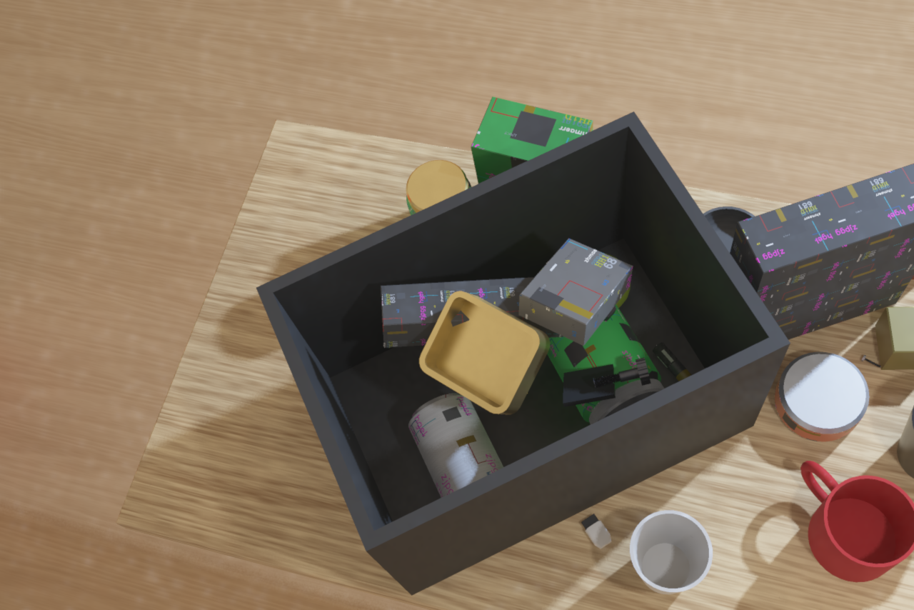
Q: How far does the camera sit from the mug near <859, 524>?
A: 978 millimetres
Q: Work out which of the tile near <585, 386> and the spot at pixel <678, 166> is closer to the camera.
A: the tile near <585, 386>
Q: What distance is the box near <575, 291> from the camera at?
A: 900 millimetres
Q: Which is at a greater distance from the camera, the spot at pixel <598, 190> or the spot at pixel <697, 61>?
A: the spot at pixel <697, 61>
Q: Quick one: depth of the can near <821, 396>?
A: 1002 millimetres
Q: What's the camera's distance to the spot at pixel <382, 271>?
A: 968 millimetres
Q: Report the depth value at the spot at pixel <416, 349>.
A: 1111 millimetres
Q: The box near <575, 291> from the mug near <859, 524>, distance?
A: 364 millimetres
